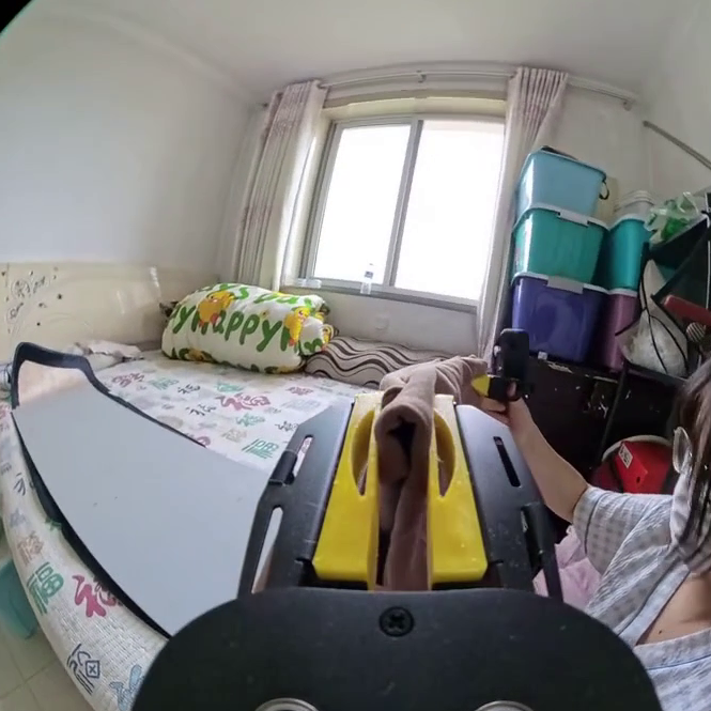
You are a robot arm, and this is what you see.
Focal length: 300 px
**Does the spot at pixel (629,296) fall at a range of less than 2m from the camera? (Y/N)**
Y.

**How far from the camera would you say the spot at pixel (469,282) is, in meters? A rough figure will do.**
2.0m.

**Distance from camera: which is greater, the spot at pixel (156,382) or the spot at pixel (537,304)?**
The spot at pixel (156,382).

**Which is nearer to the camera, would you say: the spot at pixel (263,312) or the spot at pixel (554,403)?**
The spot at pixel (554,403).

